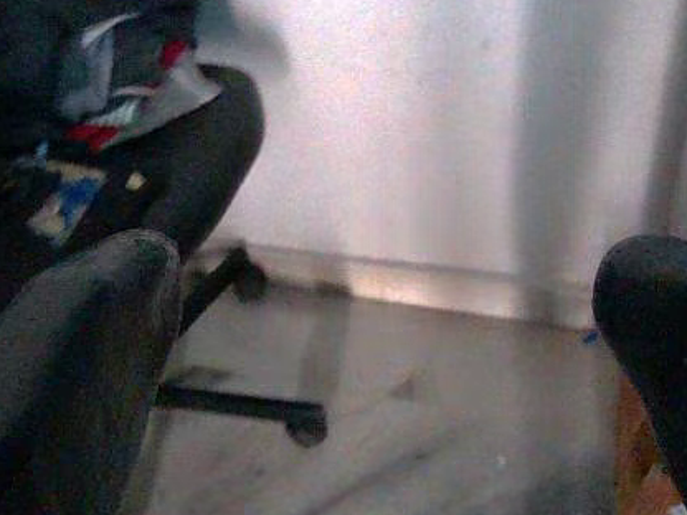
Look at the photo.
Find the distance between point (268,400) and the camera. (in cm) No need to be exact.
That's 90 cm.
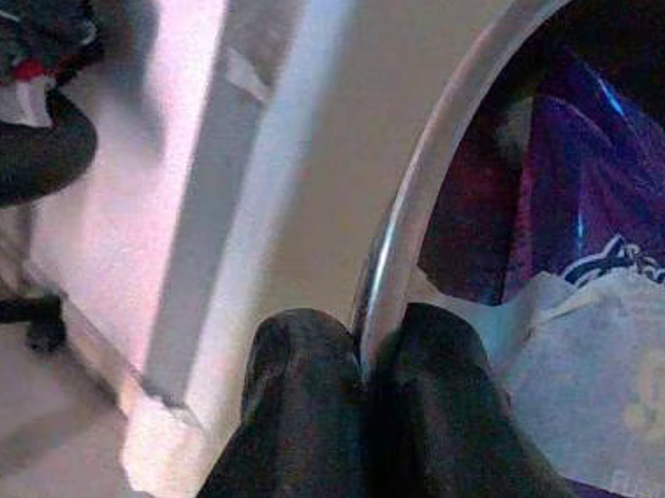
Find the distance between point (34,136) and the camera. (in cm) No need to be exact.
That's 74 cm.
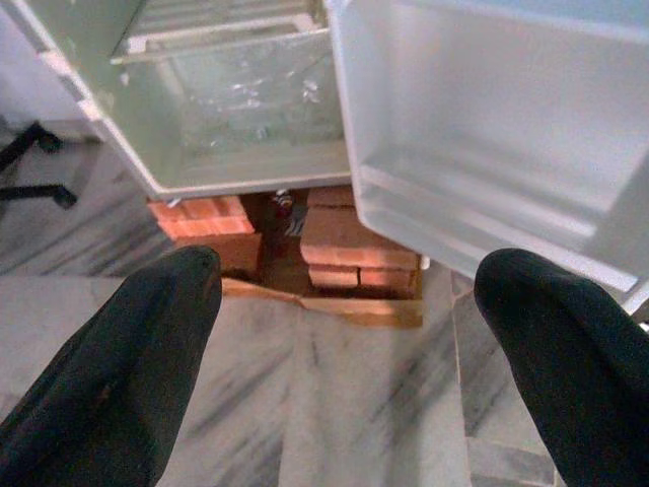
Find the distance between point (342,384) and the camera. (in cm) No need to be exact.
That's 78 cm.
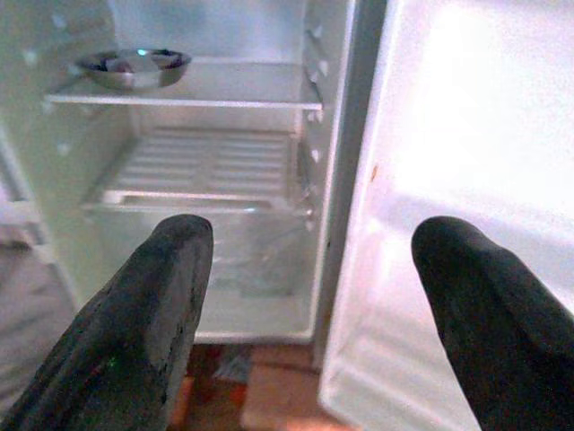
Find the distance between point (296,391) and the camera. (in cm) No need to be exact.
That's 61 cm.
